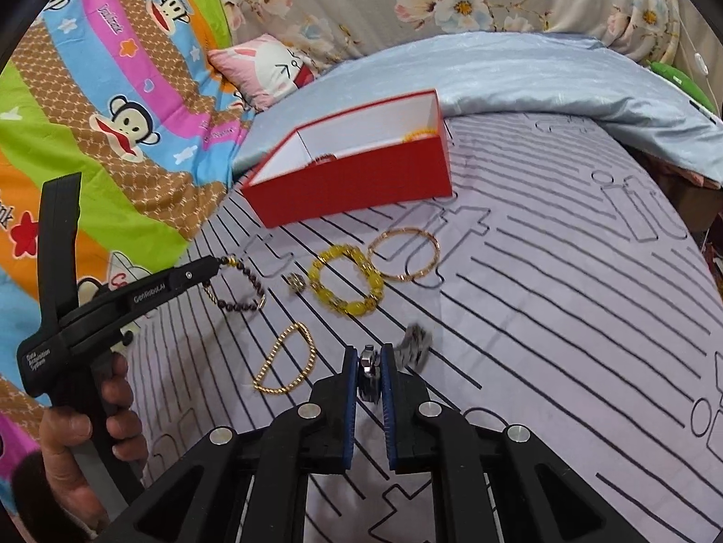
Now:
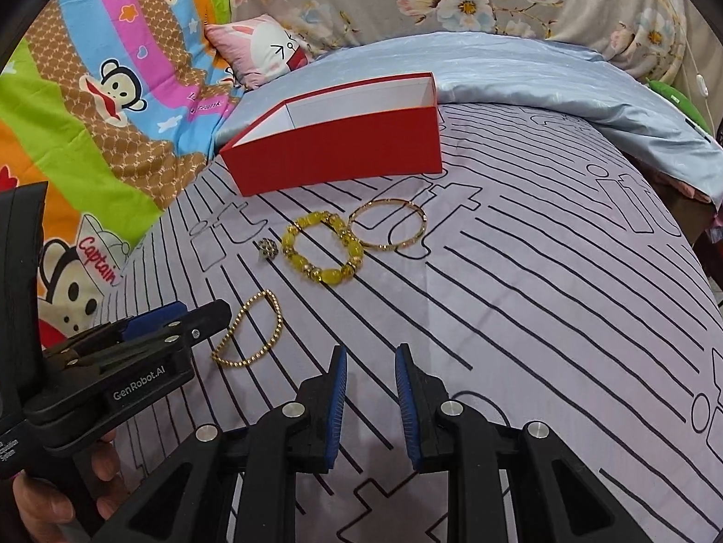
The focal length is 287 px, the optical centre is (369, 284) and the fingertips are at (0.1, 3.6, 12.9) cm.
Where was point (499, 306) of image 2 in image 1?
[506, 329]
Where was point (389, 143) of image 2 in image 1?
[400, 173]
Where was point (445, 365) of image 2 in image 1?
[458, 385]
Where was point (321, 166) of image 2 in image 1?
[338, 198]
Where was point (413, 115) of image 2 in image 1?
[420, 145]
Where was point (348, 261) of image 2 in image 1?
[370, 293]
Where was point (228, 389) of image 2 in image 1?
[271, 413]
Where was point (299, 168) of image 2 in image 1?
[317, 201]
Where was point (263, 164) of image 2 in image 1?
[283, 198]
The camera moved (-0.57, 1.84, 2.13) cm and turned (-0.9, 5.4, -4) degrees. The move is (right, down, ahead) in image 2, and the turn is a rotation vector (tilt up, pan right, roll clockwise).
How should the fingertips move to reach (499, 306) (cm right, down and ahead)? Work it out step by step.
Same point in image 1: (506, 329)
Lens distortion: too large to triangulate
Depth ≈ 15.3 cm
Right of the camera ≈ 7.5 cm
Down from the camera ≈ 1.3 cm
Offset = (right, down, depth) − fingertips = (7.5, 1.3, 15.3) − (0.1, 3.6, 12.9) = (7.4, -2.3, 2.4) cm
Would closing now pinch that exact spot? no
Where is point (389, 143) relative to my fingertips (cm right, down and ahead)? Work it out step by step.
Same point in image 1: (400, 173)
Lens distortion: too large to triangulate
Depth ≈ 23.1 cm
Right of the camera ≈ 1.8 cm
Down from the camera ≈ -12.5 cm
Offset = (right, down, depth) − fingertips = (1.8, -12.5, 23.1) − (0.1, 3.6, 12.9) = (1.7, -16.1, 10.2) cm
Would closing now pinch that exact spot? no
